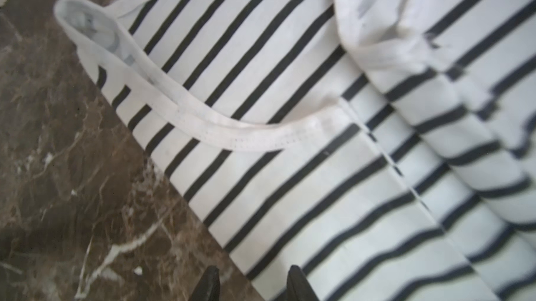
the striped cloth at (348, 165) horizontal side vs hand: right
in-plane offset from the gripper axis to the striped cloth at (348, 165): right: 1.8 in / up: 1.7 in
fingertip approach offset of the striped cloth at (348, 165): 0.9 in
